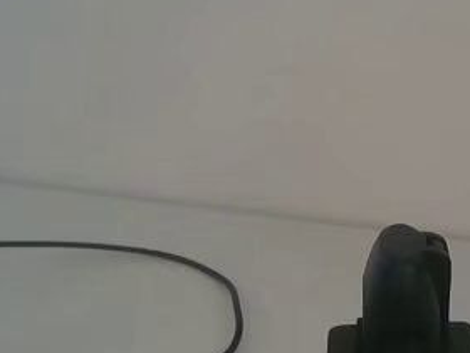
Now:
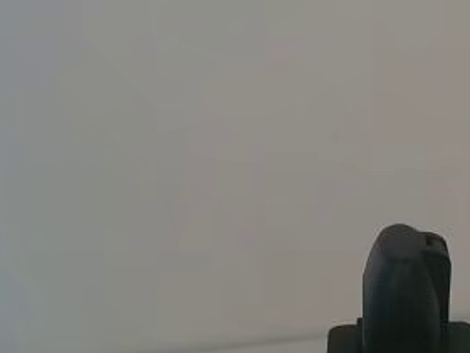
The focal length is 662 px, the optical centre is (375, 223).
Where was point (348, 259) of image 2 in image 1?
[239, 126]
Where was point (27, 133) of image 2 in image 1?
out of view
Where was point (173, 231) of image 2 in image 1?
[64, 42]
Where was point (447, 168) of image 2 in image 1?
[365, 62]
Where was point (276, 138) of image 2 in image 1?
out of view
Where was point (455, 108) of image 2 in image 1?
[392, 3]
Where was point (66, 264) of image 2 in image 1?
out of view
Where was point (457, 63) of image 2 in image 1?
out of view
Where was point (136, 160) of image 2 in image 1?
out of view
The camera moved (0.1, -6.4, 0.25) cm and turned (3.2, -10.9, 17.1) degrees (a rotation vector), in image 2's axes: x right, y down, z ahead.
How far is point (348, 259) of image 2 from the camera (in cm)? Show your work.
In image 1: (239, 126)
Lens distortion: small
Without the rotation = (239, 126) rotated by (-3.2, 10.9, -17.1) degrees = (349, 189)
Shift in y = 189 - 259 = -70 px
Pixels from centre = 189 - 223 = -34 px
Depth = (focal length * move down - pixels from centre * move ahead) / shift = (662 * (-6.4) - (-34) * 0.25) / (-70) = (-4236.8 - (-8.5)) / (-70) = -4228.3 / (-70) = 60.4 cm
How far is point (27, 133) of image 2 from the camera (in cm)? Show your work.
In image 1: out of view, so can't triangulate
Estimated depth ≈ 62.6 cm
